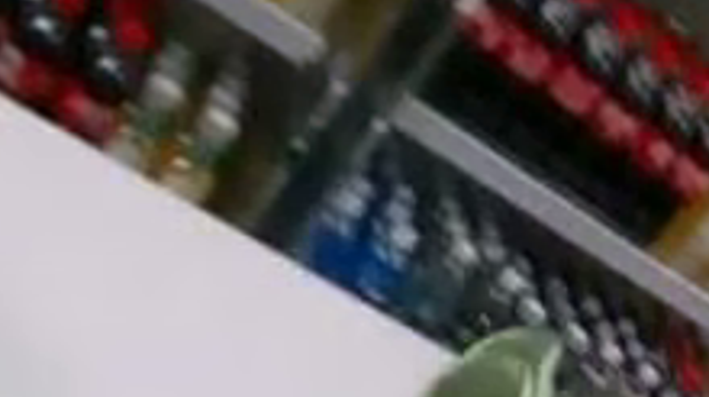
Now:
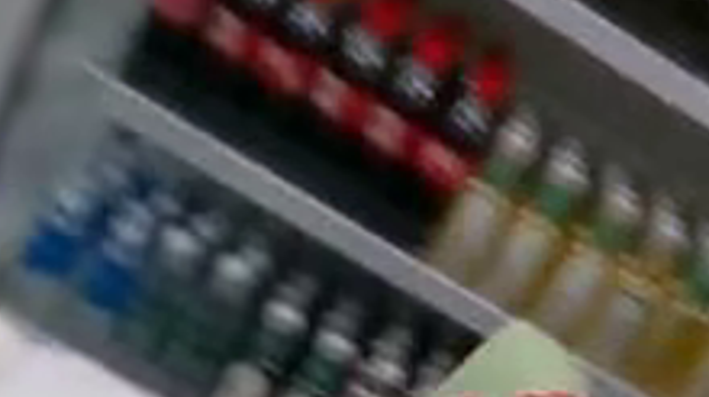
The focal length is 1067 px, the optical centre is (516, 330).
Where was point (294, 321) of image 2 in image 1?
out of view
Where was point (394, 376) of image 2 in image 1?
out of view
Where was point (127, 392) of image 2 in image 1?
out of view
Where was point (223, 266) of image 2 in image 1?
out of view
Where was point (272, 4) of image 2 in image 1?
out of view
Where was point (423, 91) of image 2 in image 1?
out of view
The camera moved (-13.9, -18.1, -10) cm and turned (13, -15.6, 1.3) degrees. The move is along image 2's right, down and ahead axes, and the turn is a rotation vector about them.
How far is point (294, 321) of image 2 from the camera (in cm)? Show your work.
Same point in image 1: out of view, so can't triangulate
Depth: about 133.8 cm
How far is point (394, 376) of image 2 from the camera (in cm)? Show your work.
Same point in image 1: out of view, so can't triangulate
Depth: about 136.2 cm
